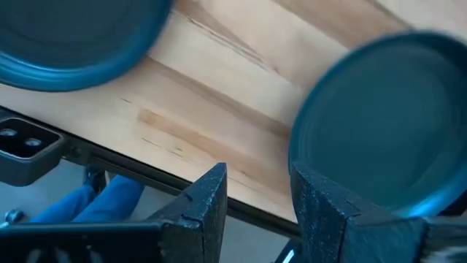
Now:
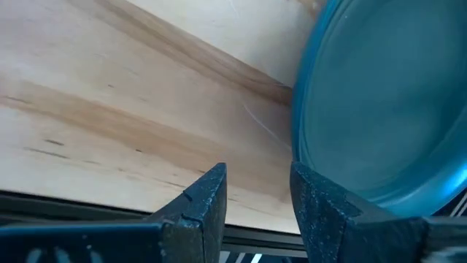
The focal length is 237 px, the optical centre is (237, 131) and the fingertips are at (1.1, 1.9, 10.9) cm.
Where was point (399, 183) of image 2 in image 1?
[389, 202]
